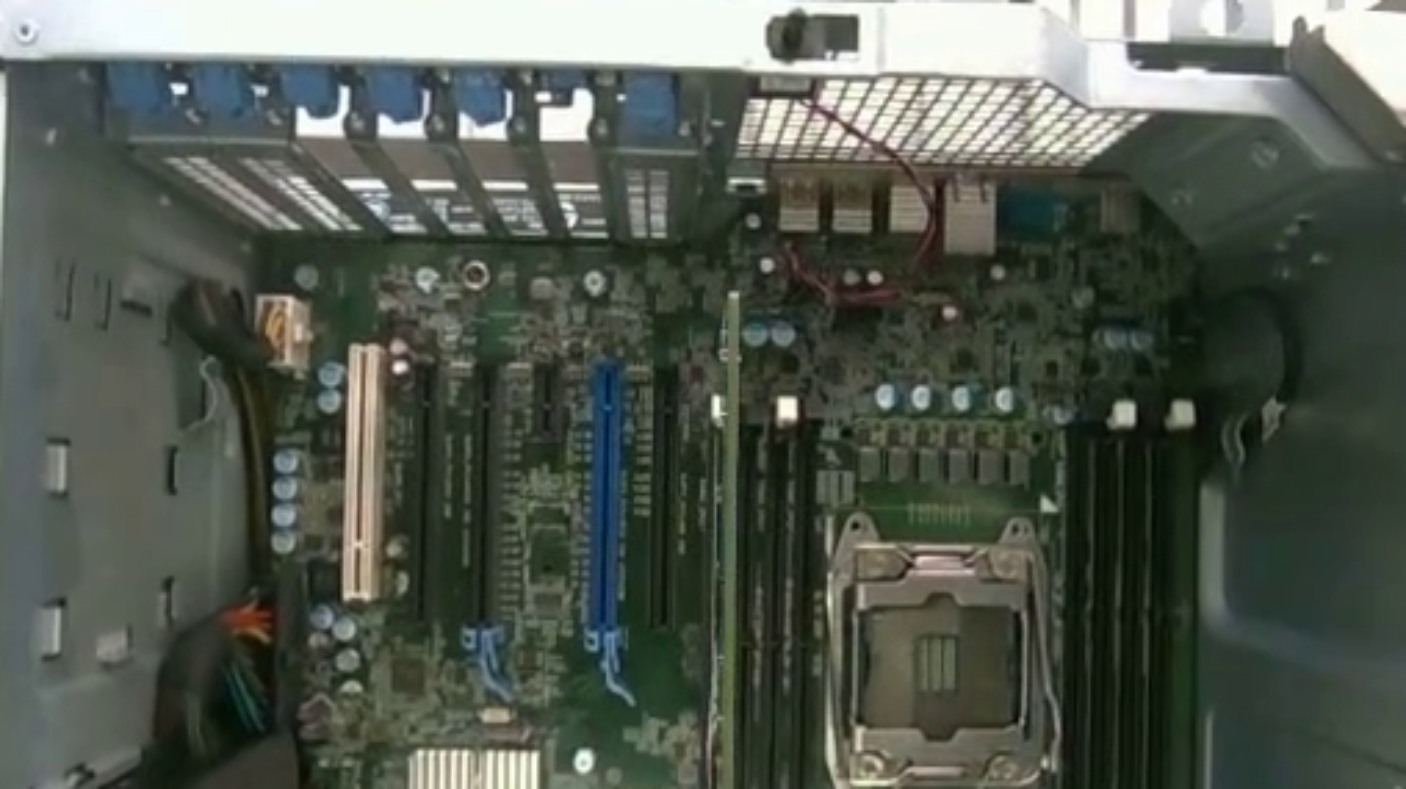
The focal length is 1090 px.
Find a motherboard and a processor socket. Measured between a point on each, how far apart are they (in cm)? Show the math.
Motherboard: pixel (779, 527), depth ≈ 37.7 cm
Processor socket: pixel (939, 671), depth ≈ 37.6 cm
Offset across the image ≈ 7.4 cm
Depth offset = 37.7 - 37.6 = 0.1 cm
Straight-line distance = √(offset across the image² + depth offset²) = √(7.4² + 0.1²) = 7.4 cm
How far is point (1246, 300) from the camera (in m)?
0.343
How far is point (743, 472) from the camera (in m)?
0.378
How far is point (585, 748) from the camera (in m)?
0.376
